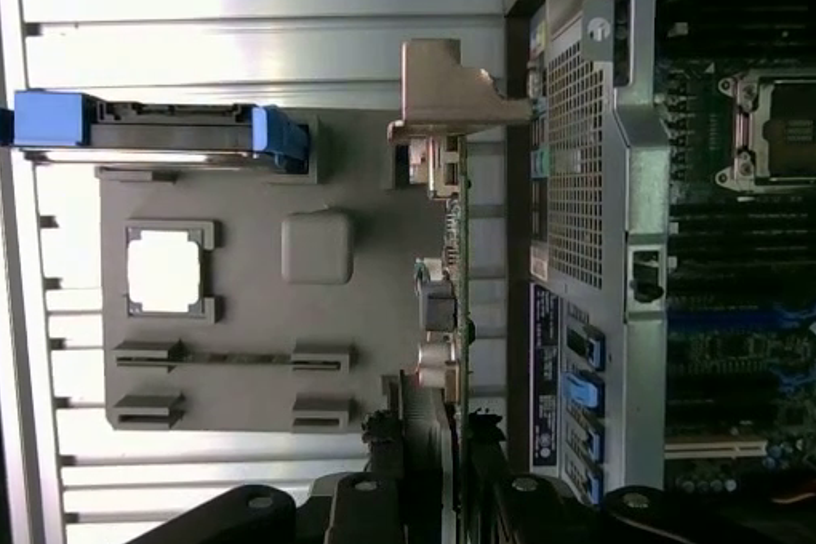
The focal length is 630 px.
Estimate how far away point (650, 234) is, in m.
0.24
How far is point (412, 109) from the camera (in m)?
0.13
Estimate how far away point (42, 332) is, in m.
0.41
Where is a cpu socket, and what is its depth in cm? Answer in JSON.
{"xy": [802, 120], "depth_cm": 37.9}
